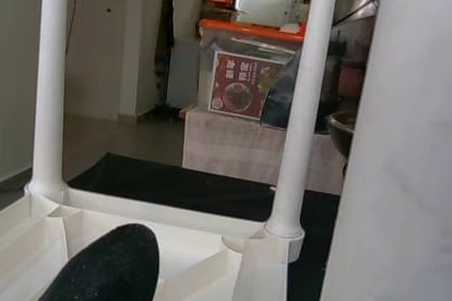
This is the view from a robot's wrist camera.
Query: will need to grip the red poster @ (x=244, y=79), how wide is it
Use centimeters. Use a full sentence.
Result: Side to side, the width of the red poster @ (x=244, y=79) is about 16.5 cm.
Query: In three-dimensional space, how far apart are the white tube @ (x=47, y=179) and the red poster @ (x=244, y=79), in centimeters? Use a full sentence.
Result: In the real scene, the white tube @ (x=47, y=179) and the red poster @ (x=244, y=79) are separated by 82.5 cm, point to point.
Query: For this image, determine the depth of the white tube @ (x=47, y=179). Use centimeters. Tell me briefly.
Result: The white tube @ (x=47, y=179) sits 58.1 cm from the camera.
